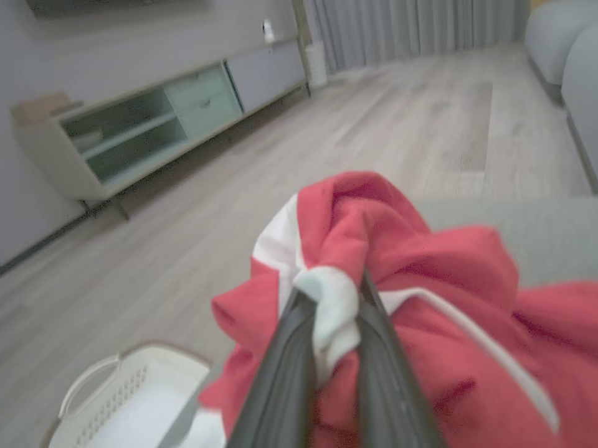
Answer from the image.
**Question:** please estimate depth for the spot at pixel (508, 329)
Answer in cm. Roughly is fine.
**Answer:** It's about 9 cm away.

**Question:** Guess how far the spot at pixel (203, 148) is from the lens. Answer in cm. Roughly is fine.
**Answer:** Around 227 cm.

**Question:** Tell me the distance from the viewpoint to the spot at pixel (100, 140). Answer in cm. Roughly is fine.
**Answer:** The spot at pixel (100, 140) sits about 157 cm away.

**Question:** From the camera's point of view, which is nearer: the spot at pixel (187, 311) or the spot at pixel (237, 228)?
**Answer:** I'd say the spot at pixel (187, 311).

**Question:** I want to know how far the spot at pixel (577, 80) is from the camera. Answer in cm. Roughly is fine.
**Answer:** Close to 88 cm.

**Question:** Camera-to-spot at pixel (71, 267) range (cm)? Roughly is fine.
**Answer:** It's 131 cm away.

